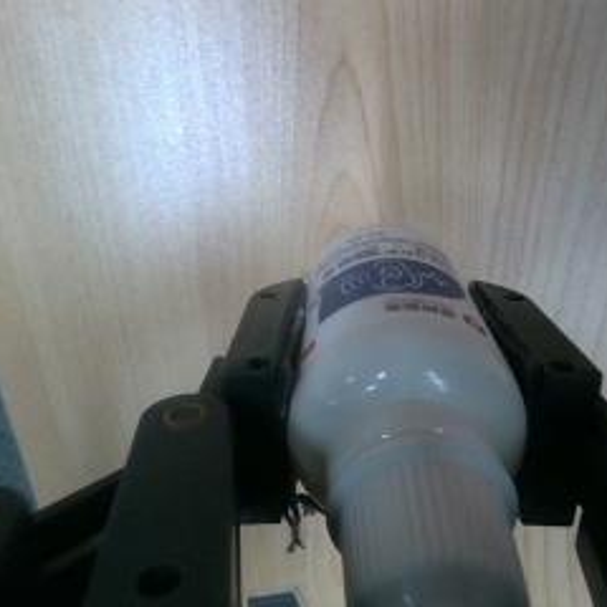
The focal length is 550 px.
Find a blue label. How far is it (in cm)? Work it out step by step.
Location: (380, 276)
Edges: (323, 294), (448, 274)
Size in the image = √((448 − 323)² + (294 − 274)²) = 127 px
True size ≈ 2.1 cm
Depth = focal length × true size ÷ size in the image = 550 × 2.1 ÷ 127 = 9.1 cm
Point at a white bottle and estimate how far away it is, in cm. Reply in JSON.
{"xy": [408, 410], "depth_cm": 6.8}
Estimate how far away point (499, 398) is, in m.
0.072
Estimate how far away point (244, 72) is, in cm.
14.9
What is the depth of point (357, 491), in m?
0.062
